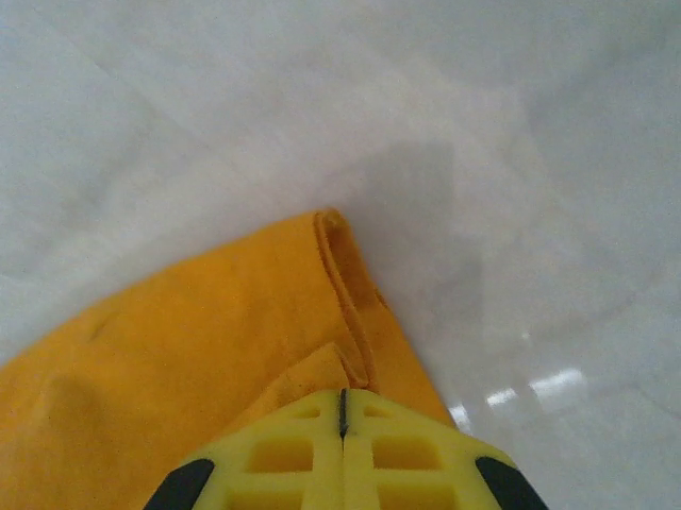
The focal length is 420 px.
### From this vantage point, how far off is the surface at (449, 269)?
13.6 cm.

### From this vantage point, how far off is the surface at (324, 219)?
13.2 cm.

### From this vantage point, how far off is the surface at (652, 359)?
13.1 cm.

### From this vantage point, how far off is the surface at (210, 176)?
14.3 cm.

